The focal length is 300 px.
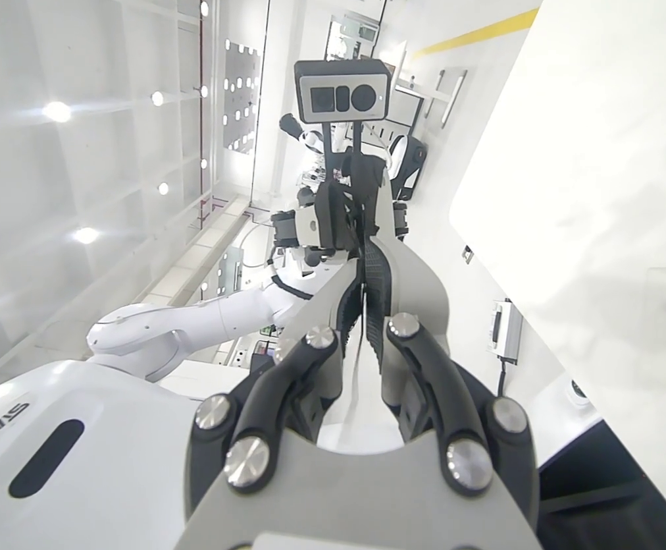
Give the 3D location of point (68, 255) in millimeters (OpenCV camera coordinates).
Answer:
(-3823, -327, 4726)

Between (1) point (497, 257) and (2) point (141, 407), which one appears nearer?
(2) point (141, 407)

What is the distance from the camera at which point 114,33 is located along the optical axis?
449.0 centimetres

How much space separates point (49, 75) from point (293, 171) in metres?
4.199

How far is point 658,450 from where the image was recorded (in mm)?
231

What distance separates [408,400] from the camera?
0.277ft

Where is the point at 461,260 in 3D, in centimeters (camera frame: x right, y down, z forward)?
(87.5, -10.5, 190.0)

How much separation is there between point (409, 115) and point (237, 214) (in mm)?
5258

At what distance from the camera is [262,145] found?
710.4 centimetres

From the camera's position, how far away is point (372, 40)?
5601 millimetres

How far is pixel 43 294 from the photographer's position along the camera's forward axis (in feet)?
14.963

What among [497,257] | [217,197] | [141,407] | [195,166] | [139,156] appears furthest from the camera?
[217,197]

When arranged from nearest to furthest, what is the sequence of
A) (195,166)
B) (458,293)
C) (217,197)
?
(458,293), (195,166), (217,197)

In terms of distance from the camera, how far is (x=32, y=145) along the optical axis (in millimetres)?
3955

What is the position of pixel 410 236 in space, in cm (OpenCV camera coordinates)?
(84.1, -42.0, 304.6)

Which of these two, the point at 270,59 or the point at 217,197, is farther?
the point at 217,197

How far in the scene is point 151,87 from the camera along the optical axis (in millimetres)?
5305

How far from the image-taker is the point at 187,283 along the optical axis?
6.520m

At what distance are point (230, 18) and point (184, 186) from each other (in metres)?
3.738

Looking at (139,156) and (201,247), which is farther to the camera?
(201,247)

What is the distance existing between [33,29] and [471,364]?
19.017ft

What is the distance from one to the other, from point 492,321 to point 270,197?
703.1 centimetres

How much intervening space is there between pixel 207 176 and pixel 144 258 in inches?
101.14
